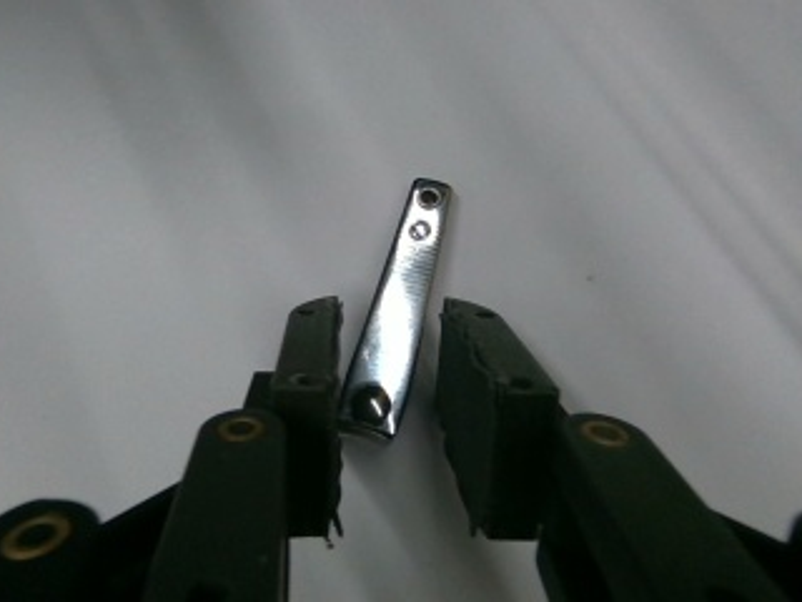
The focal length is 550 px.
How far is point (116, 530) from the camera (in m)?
0.061
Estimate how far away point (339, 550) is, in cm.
10.8
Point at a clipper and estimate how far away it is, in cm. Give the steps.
Pixel: (402, 307)
Opposite edges: (365, 435), (428, 182)
Size in the image = √((428 − 365)² + (435 − 182)²) = 261 px
True size ≈ 5.7 cm
Depth = focal length × true size ÷ size in the image = 550 × 5.7 ÷ 261 = 12.0 cm
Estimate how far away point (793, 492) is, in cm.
10.0
